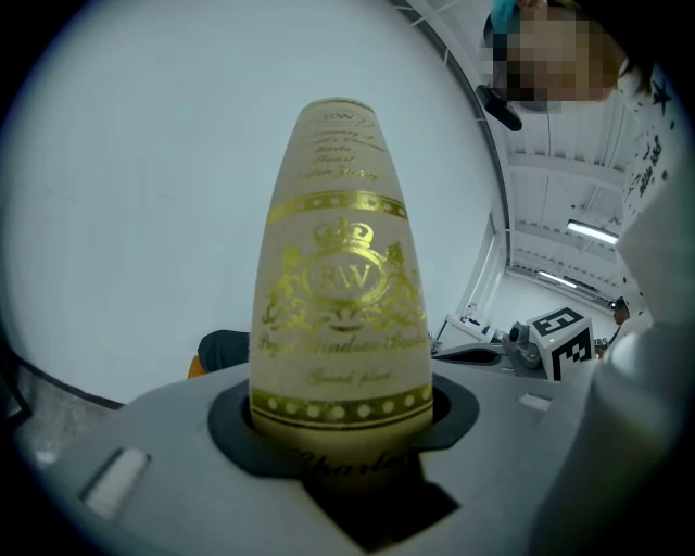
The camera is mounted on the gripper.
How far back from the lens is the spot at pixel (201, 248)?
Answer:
About 35.0 centimeters.
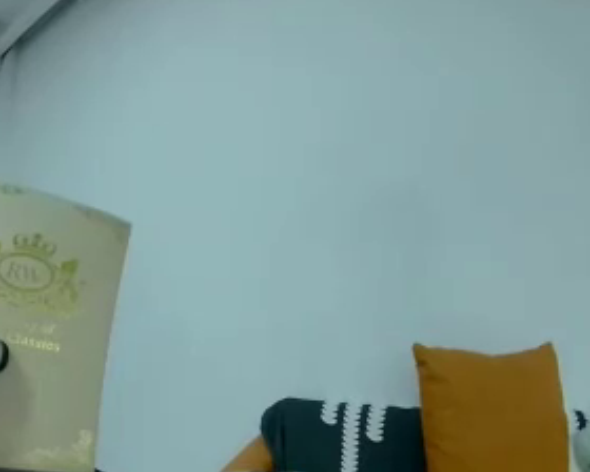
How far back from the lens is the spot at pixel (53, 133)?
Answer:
About 137.3 centimeters.
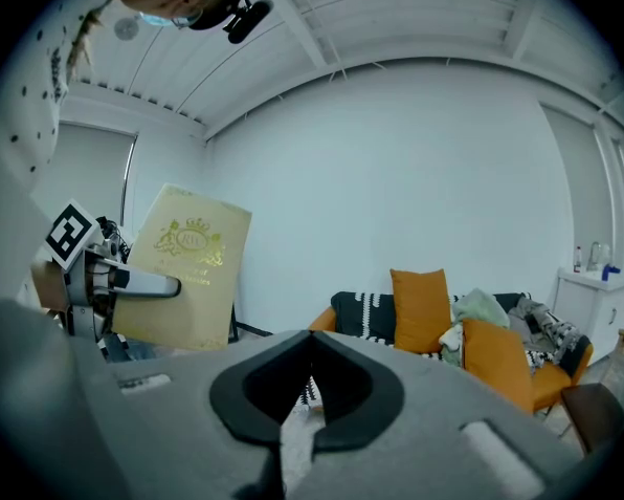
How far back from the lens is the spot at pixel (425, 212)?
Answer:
About 90.8 centimeters.
